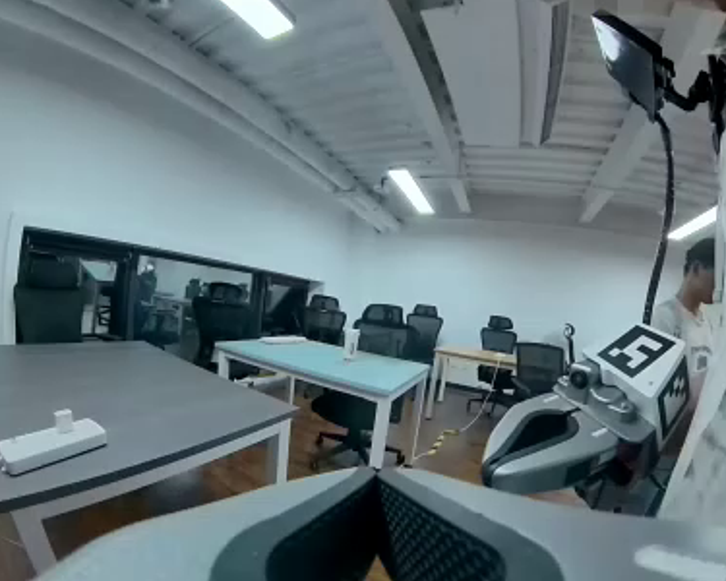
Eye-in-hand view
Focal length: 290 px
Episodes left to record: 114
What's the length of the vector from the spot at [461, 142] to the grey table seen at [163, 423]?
About 297 centimetres

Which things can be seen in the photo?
Tables, office chairs, ceiling lights, grippers, a power strip, a person

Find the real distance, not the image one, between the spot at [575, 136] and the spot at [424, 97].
About 146 centimetres

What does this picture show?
A room with several tables and black office chairs, seen from above a gripper's jaws, with another gripper and a person at the right.

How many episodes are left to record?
There are 114 episodes left to record.

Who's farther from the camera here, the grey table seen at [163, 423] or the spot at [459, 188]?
The spot at [459, 188]

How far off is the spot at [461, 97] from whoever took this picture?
About 169 centimetres

